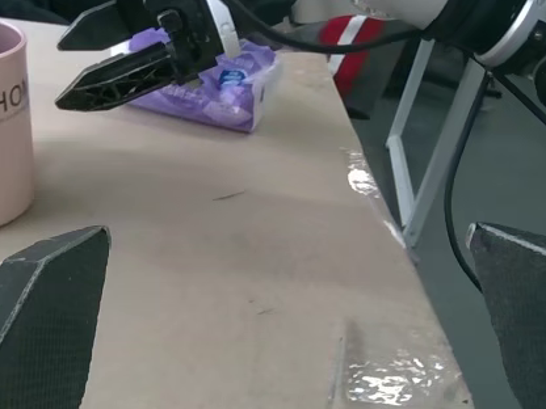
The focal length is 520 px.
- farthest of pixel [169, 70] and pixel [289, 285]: Pixel [169, 70].
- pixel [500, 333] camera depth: 9.6 cm.
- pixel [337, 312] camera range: 26.5 cm.
